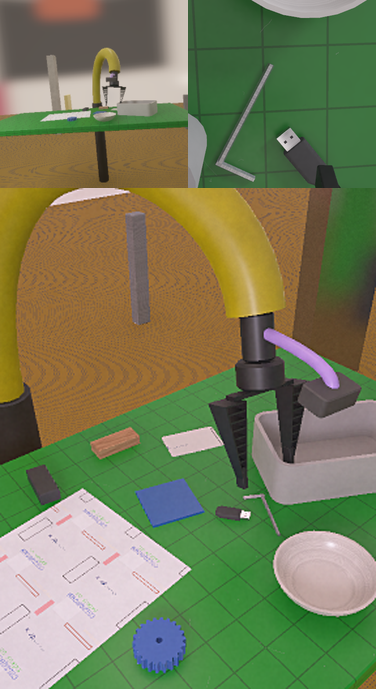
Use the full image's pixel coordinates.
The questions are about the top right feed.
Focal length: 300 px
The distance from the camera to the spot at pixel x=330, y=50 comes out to 20.1 cm.
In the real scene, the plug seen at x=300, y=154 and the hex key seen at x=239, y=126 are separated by 4.5 cm, point to point.
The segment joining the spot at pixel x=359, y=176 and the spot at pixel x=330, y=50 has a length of 9.3 cm.
